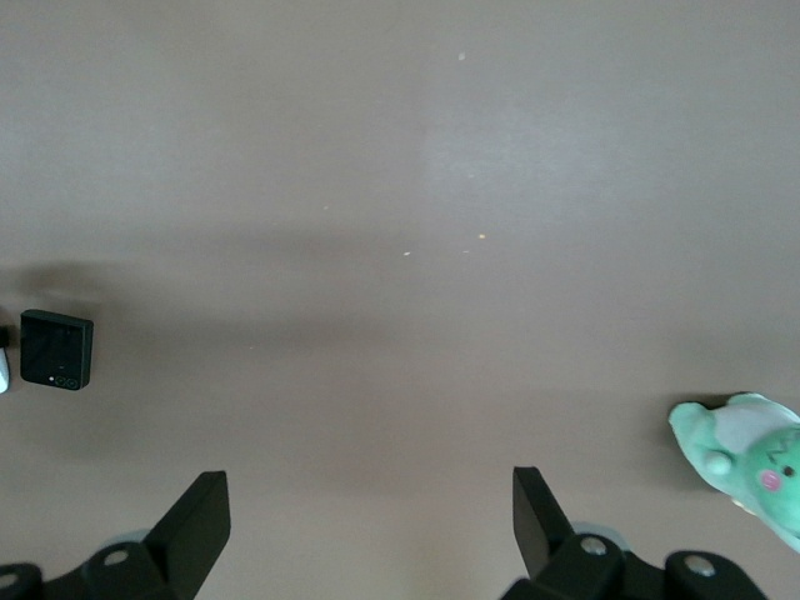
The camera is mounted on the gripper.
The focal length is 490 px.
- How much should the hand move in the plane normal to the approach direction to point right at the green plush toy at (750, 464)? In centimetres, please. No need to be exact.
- Move 32 centimetres to the right and 11 centimetres down.
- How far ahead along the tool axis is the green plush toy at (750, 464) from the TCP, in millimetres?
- 248 millimetres along the approach axis.
